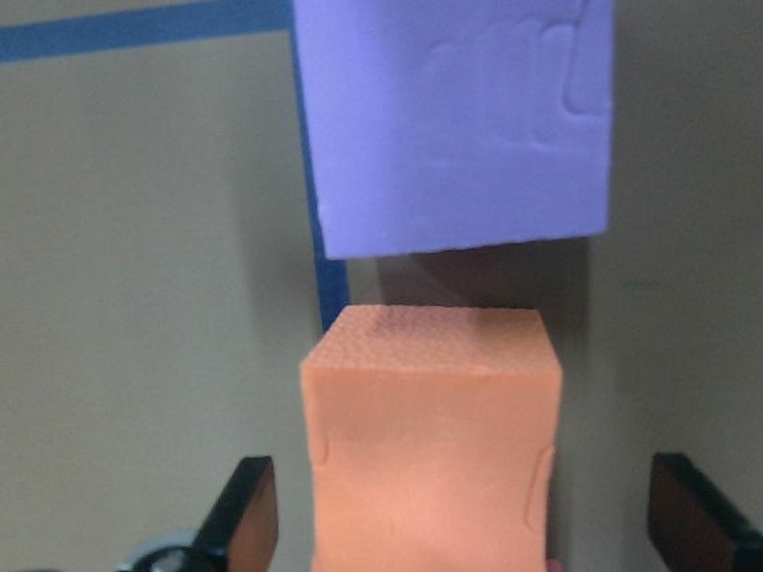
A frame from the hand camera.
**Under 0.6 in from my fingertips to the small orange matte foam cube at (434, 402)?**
No

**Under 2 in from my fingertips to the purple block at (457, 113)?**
No

